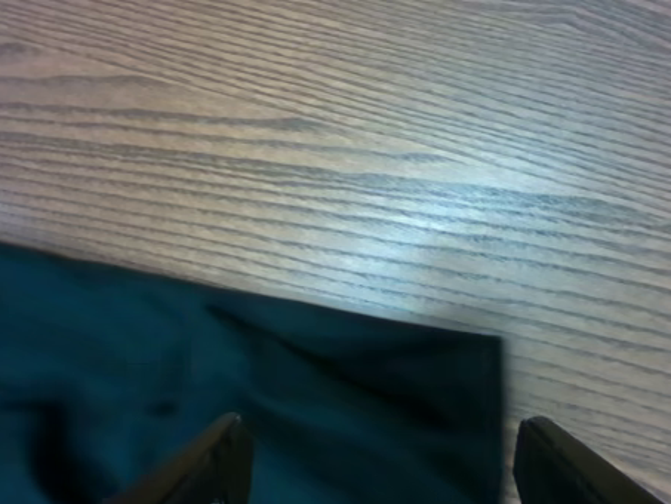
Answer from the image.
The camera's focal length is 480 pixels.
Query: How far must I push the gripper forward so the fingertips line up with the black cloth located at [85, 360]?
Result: About 156 millimetres along the axis.
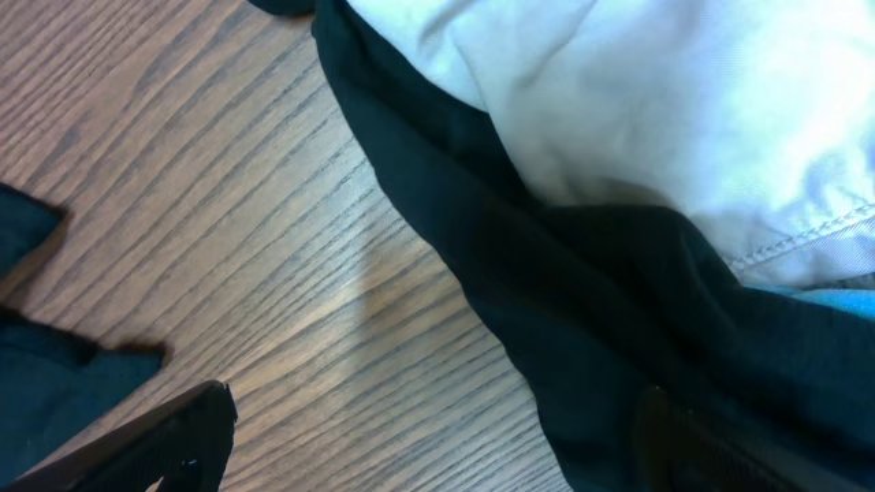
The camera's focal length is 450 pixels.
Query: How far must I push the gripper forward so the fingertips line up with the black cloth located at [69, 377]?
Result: About 82 millimetres along the axis.
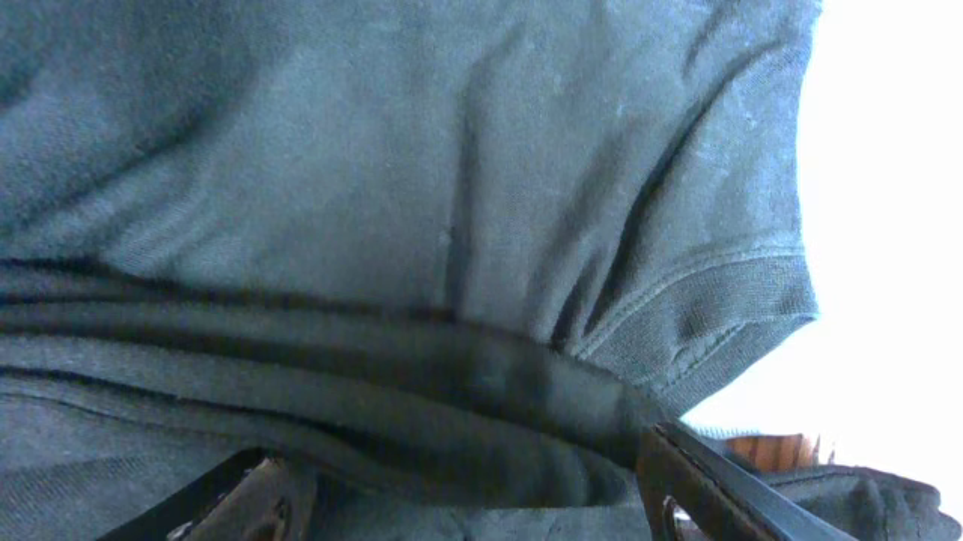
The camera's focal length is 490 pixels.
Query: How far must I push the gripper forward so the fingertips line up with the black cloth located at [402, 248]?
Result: About 50 millimetres along the axis.
